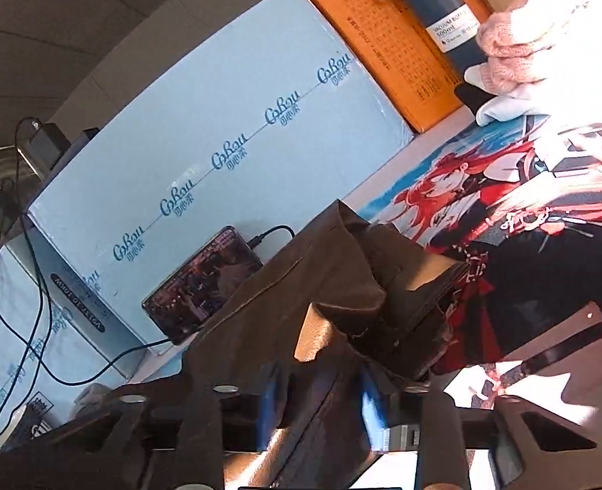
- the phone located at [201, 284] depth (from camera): 20 inches
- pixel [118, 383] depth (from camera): 22 inches
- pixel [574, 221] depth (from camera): 7 inches
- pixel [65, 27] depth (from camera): 103 inches
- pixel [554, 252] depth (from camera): 7 inches
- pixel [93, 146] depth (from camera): 19 inches
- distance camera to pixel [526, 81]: 13 inches
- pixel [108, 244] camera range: 20 inches
